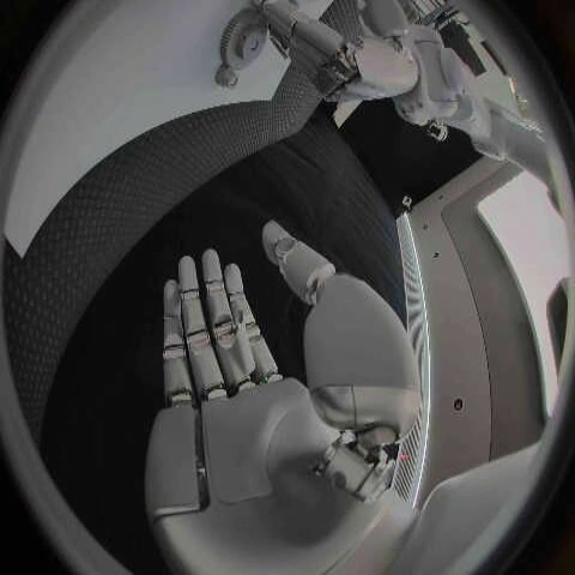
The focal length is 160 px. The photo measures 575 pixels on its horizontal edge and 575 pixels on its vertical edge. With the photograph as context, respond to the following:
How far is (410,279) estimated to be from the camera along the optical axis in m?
1.751

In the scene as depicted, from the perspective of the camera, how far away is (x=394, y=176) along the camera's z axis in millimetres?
1976

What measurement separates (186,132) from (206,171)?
4.21 inches

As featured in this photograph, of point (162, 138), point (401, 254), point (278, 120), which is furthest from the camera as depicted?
point (401, 254)

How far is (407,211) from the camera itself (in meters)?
2.188

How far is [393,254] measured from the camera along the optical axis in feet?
5.821

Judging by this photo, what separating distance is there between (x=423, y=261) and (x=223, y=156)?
2372mm

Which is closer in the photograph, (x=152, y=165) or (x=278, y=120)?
(x=152, y=165)

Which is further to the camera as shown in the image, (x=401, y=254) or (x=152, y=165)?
(x=401, y=254)

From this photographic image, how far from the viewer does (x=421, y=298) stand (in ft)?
5.027

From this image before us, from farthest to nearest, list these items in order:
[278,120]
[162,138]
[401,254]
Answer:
1. [401,254]
2. [278,120]
3. [162,138]

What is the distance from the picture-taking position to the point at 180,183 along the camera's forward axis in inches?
7.77

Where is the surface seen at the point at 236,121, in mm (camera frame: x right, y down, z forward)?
(-79, -223, 209)

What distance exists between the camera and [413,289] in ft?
5.435

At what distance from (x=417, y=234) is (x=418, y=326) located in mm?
1172

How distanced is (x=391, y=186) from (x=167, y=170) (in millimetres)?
2991

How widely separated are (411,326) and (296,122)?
1.979 metres

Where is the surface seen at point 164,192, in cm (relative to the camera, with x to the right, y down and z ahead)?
(-16.7, -10.7, 17.5)

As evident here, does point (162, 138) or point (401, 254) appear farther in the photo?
point (401, 254)

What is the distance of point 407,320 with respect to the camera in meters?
1.583

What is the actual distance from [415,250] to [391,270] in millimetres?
716

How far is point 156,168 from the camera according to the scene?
0.440 ft

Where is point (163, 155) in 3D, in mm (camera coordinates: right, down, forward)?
(-139, -123, 131)
